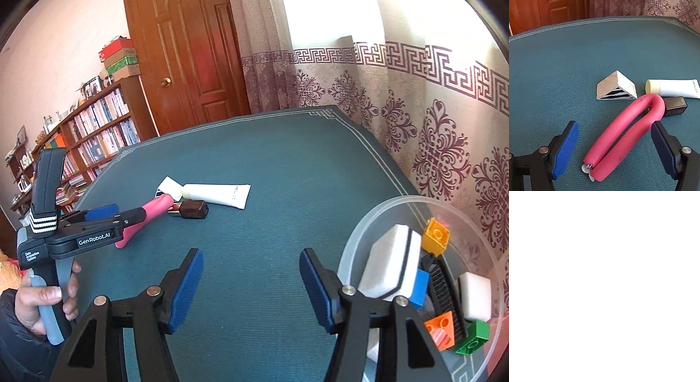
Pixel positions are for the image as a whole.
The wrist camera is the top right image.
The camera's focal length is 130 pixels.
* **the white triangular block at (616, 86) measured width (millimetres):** 40
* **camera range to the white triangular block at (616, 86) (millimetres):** 168
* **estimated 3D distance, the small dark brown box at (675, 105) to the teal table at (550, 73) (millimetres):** 208
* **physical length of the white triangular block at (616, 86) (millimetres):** 56
